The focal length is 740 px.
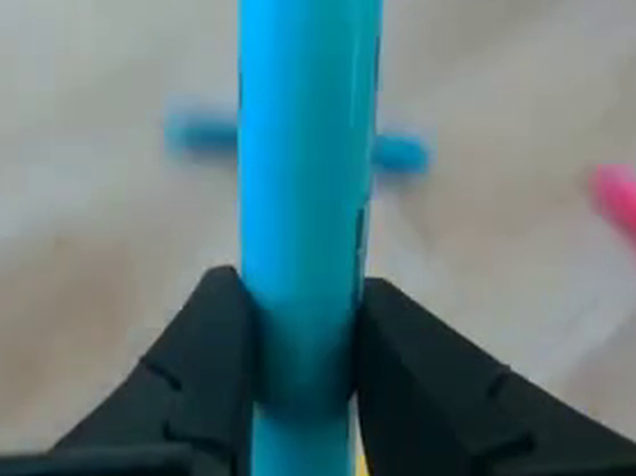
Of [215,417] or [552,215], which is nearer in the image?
[215,417]

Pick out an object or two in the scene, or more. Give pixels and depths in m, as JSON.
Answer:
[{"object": "teal marker", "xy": [311, 35], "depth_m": 0.080}]

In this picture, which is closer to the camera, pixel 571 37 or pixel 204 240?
pixel 204 240

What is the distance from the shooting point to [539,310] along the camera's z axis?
9.90 inches

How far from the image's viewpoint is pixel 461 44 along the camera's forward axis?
0.261m

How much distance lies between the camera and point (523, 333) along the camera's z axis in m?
0.249

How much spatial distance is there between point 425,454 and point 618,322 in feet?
0.673

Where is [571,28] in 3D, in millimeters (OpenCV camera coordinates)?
(92, -77, 274)

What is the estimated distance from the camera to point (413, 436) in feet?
0.250

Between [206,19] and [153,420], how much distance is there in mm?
196

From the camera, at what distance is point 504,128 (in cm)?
26.0

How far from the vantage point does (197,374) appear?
0.074 metres

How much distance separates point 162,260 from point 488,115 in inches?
4.82

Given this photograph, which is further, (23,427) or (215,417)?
(23,427)

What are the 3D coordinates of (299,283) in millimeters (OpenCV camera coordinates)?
(-2, 5, 91)

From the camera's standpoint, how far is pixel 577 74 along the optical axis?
0.271 m

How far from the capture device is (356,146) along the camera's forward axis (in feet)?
0.285

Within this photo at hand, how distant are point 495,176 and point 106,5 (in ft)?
0.466
